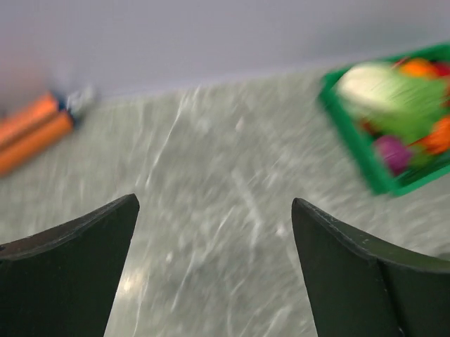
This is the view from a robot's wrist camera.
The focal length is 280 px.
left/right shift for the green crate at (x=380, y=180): right by 10.4 inches
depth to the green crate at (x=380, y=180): 17.8 inches
